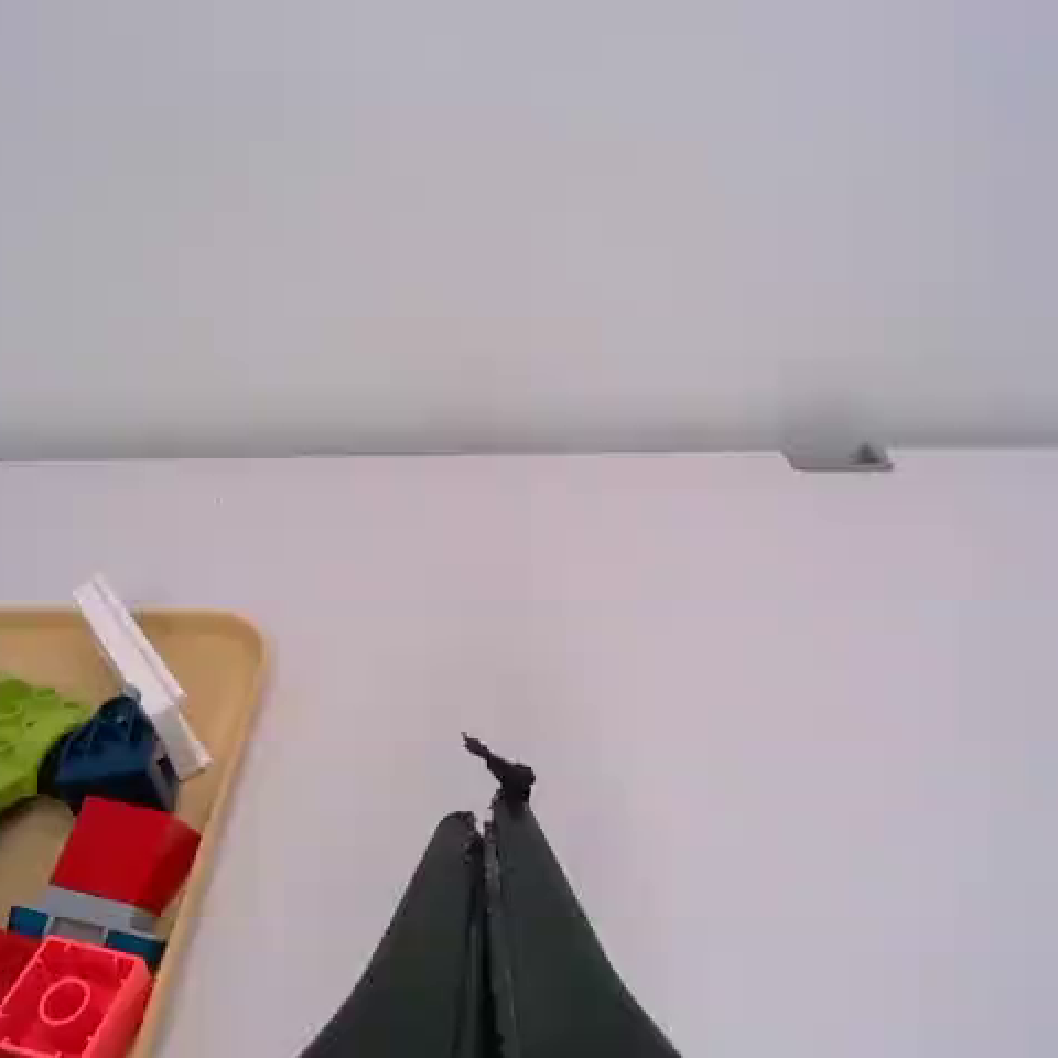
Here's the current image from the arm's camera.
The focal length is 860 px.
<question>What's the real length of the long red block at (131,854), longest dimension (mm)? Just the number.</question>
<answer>40</answer>
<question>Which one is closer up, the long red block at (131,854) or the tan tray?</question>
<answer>long red block</answer>
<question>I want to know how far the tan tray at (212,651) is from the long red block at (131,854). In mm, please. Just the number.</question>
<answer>132</answer>
